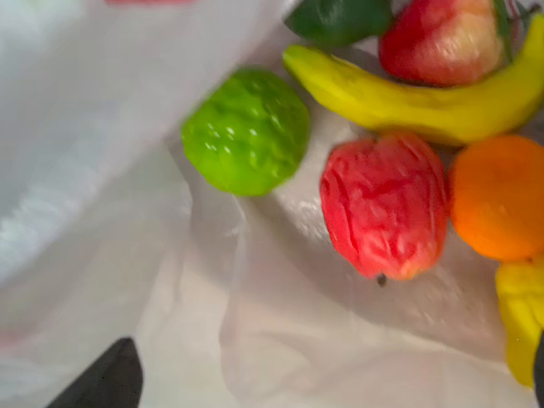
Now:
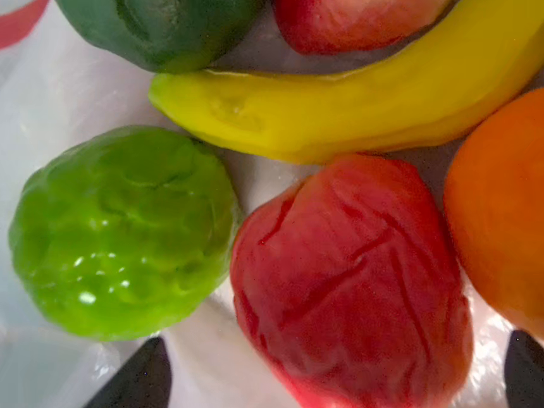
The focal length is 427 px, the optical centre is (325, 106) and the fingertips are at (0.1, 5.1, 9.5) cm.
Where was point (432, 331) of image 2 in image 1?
[434, 226]
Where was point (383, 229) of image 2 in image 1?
[426, 168]
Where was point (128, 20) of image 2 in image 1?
[321, 5]
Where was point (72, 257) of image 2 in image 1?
[235, 126]
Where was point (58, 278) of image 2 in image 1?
[223, 133]
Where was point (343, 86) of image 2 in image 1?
[415, 94]
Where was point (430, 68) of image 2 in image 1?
[466, 102]
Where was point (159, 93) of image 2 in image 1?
[292, 55]
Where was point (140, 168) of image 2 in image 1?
[282, 93]
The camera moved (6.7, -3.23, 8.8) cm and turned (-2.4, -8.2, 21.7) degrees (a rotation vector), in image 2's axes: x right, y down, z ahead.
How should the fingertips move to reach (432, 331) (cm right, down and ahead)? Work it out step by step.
Match in image 1: (434, 226)
Lens distortion: small
Without the rotation = (434, 226) rotated by (2.4, 8.2, -21.7) degrees = (535, 151)
Parallax in y = 151 − 331 = -180 px
Pixels from centre = 151 − 106 = 45 px
Depth = (focal length × move down − pixels from centre × move ahead) / parallax = (427 × (-3.23) − 45 × 8.8) / (-180) = (-1379.21 − 396) / (-180) = -1775.21 / (-180) = 9.9 cm
Right of the camera ≈ 2.5 cm
Down from the camera ≈ 4.9 cm
Offset = (right, down, depth) − fingertips = (2.5, 4.9, 9.9) − (0.1, 5.1, 9.5) = (2.4, -0.2, 0.4) cm
Would closing now pinch that exact spot? maybe
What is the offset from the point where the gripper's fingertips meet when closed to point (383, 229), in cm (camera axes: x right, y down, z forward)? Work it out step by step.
Match in image 1: (426, 168)
Lens distortion: small
Without the rotation = (426, 168) rotated by (2.4, 8.2, -21.7) degrees = (505, 97)
Parallax in y = 97 − 229 = -132 px
Pixels from centre = 97 − 106 = -9 px
Depth = (focal length × move down − pixels from centre × move ahead) / parallax = (427 × (-3.23) − (-9) × 8.8) / (-132) = (-1379.21 − (-79.2)) / (-132) = -1300.01 / (-132) = 9.8 cm
Right of the camera ≈ 1.3 cm
Down from the camera ≈ 2.6 cm
Offset = (right, down, depth) − fingertips = (1.3, 2.6, 9.8) − (0.1, 5.1, 9.5) = (1.2, -2.5, 0.3) cm
Would closing now pinch that exact spot? no
